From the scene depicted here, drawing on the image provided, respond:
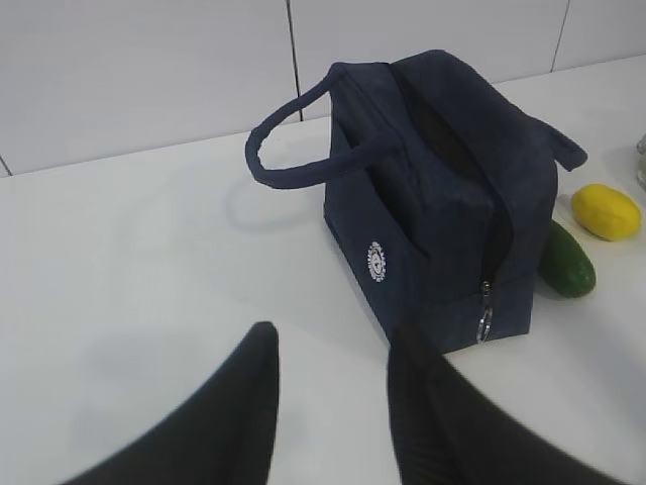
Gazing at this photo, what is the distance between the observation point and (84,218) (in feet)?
1.942

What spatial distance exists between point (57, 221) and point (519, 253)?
1.675ft

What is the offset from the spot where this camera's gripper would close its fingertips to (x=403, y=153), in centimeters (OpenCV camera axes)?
(5.4, -8.7, 23.0)

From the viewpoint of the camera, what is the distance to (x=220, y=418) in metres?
0.078

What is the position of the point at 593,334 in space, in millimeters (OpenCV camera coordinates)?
(240, 97, 446)

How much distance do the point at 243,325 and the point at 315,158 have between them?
0.886ft

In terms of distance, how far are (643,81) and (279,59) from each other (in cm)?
55.1

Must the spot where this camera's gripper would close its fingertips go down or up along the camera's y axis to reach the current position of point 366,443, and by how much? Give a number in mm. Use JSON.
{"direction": "down", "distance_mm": 132}

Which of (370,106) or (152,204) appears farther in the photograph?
(152,204)

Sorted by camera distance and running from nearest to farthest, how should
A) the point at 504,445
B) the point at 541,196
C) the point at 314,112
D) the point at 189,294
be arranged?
the point at 504,445, the point at 541,196, the point at 189,294, the point at 314,112

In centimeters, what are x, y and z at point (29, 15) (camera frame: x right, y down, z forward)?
(-31.5, -22.6, 53.7)

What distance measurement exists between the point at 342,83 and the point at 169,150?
34.6cm

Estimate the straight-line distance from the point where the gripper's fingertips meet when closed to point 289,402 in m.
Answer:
0.315

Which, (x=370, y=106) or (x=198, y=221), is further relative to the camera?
(x=198, y=221)

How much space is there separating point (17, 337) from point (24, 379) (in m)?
0.051

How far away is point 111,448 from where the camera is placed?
394 mm

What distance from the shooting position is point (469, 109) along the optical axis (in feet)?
1.268

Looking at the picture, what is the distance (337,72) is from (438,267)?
192 mm

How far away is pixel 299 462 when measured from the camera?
378 mm

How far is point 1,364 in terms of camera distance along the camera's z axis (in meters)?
0.454

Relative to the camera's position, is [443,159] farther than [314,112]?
No

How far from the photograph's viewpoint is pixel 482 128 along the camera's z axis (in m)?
0.373

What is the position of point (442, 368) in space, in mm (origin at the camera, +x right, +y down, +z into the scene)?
(22, 26, 93)

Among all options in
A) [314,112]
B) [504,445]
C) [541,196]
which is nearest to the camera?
[504,445]

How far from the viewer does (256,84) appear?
2.185 feet

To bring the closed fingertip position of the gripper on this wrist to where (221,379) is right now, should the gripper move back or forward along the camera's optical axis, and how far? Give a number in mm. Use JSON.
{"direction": "back", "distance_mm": 30}

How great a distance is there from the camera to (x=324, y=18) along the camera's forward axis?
0.633m
